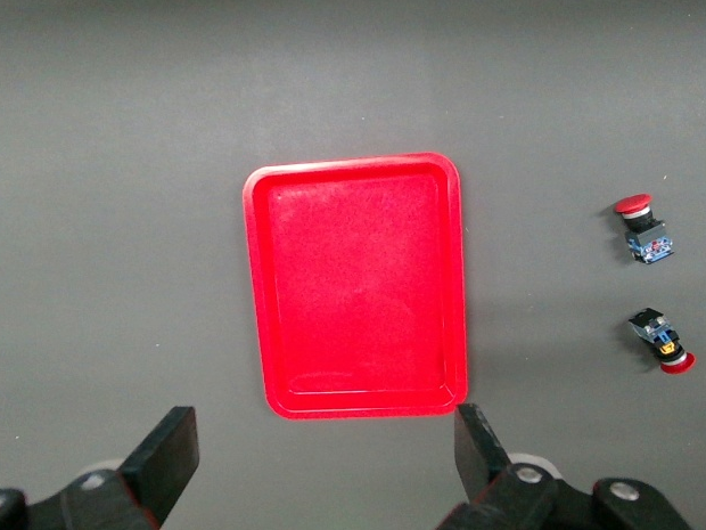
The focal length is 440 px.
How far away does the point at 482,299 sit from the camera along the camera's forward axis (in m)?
0.564

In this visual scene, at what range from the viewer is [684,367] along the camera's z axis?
53.5 cm

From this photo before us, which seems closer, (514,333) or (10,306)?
(514,333)

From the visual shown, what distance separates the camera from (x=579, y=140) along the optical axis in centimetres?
52.6

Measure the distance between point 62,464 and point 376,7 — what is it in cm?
77.1

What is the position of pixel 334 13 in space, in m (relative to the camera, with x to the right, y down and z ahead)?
(-0.023, -0.302, 0.528)

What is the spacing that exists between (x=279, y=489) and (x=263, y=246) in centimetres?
35.1

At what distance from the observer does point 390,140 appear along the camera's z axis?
54.5 centimetres

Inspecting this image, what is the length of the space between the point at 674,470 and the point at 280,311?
561 mm

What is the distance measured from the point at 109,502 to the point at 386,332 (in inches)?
19.50

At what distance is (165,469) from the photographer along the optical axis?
4.98 inches

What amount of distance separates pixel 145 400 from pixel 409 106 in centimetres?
53.9

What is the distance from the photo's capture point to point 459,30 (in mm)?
519

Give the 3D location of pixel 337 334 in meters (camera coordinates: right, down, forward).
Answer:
(-0.020, 0.092, 0.587)

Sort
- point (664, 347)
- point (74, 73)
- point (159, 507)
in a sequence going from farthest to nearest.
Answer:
point (74, 73) → point (664, 347) → point (159, 507)

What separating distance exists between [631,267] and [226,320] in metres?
0.526

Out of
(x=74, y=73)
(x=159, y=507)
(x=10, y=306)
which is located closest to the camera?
(x=159, y=507)

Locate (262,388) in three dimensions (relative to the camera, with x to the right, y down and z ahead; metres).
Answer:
(-0.125, 0.170, 0.607)

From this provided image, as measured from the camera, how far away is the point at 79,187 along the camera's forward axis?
1.929 feet

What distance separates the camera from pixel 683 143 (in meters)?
0.516

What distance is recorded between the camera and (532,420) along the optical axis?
581mm

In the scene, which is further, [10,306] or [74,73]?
[10,306]

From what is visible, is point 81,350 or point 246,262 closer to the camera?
point 246,262
